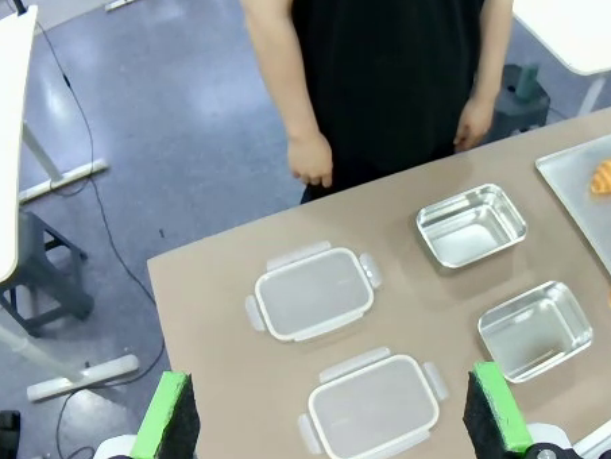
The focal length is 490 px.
From where the camera is, is the plastic lids at 314,294 the more distant one compared to the spot at pixel 143,153? Reply YES or NO.
NO
From where the camera is, is the spot at pixel 165,37 the more distant one compared to the spot at pixel 116,173? Reply YES or NO.
YES
From where the camera is, is the spot at pixel 138,56 the more distant one compared to the spot at pixel 573,16? Reply YES or NO.
YES
